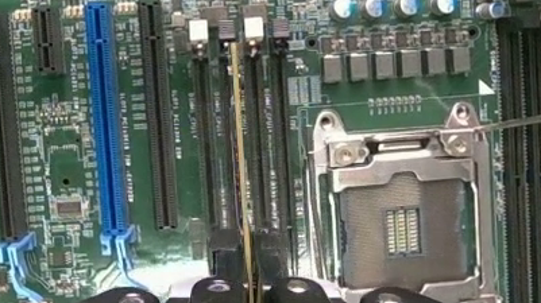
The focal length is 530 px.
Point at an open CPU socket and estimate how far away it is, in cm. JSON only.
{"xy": [405, 217], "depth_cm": 21.7}
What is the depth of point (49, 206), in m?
0.214
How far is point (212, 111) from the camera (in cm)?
21.3
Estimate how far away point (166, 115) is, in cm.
21.2
